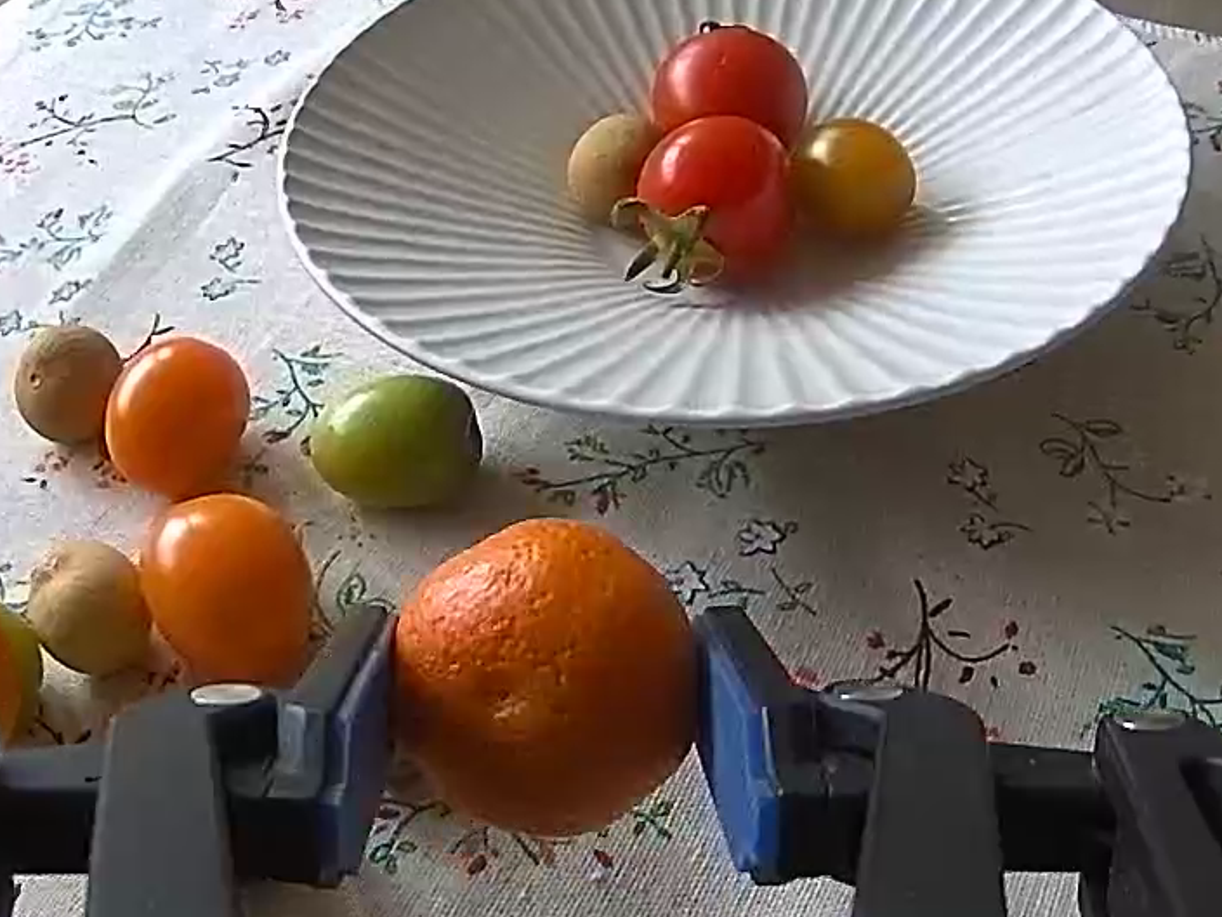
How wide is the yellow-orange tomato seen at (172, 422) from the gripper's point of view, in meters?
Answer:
That'd be about 0.029 meters.
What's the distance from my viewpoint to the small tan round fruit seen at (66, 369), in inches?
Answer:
The depth is 10.9 inches.
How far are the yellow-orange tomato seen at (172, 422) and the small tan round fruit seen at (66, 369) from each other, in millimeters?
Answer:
36 millimeters or so.
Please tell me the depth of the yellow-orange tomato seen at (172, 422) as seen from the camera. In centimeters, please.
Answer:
Roughly 26.0 centimeters.
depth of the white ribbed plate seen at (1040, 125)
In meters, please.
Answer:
Its depth is about 0.287 meters.
